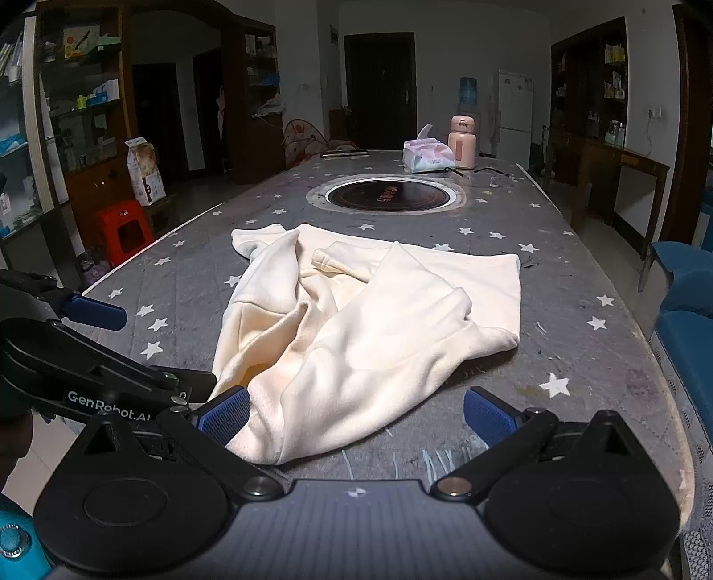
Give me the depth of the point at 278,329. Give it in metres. 0.2
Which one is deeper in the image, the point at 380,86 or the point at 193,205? point at 380,86
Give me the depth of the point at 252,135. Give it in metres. 3.5
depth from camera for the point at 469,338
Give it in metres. 0.2
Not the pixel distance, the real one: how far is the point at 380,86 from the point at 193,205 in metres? 3.2
